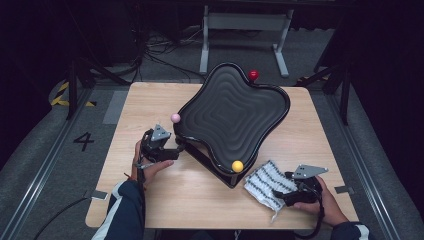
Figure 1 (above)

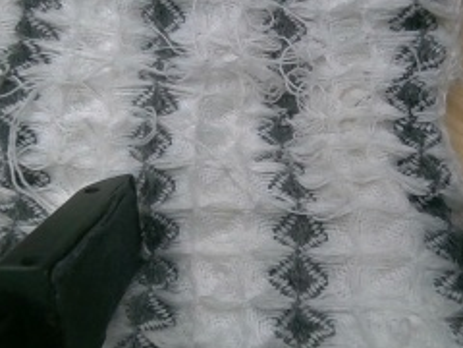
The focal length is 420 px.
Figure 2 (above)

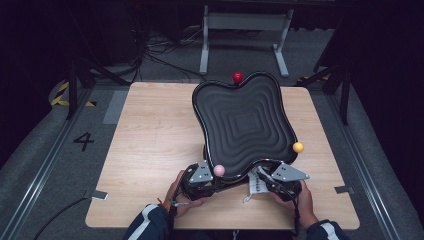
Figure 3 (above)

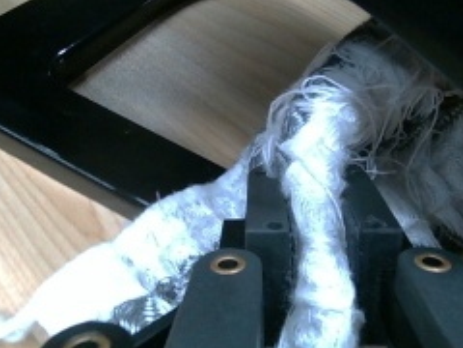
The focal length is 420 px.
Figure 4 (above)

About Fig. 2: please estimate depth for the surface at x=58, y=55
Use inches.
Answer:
4.5 inches
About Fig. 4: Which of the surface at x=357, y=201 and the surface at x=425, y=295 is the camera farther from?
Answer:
the surface at x=357, y=201
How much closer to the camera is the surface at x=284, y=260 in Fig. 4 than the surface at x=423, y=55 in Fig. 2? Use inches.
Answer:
1.0 inches
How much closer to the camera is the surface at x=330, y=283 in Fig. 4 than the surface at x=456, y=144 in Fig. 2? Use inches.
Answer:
0.8 inches
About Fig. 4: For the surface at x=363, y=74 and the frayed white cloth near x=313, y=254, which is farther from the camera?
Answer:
the surface at x=363, y=74
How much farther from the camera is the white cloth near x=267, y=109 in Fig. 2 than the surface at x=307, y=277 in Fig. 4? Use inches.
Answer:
1.1 inches
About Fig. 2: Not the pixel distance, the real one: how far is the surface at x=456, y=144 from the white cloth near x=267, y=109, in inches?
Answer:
1.8 inches
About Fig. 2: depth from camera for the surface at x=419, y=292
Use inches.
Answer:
3.4 inches
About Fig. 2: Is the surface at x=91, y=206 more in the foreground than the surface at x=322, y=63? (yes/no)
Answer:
yes
